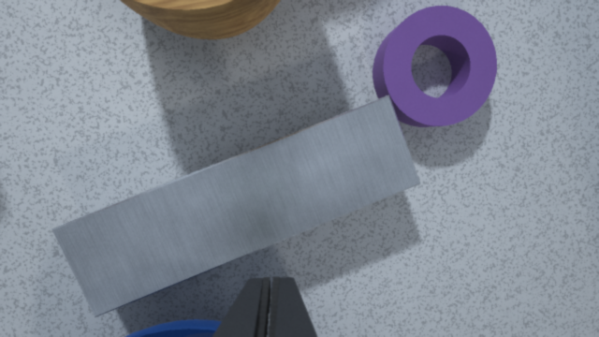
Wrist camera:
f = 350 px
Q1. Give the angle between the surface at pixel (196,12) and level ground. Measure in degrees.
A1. 88°.

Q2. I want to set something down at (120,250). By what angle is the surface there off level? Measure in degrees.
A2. 0°.

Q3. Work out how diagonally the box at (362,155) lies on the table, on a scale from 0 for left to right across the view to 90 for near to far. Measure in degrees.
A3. 22°.

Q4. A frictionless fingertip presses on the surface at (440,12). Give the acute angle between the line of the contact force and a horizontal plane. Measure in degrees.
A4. 90°.

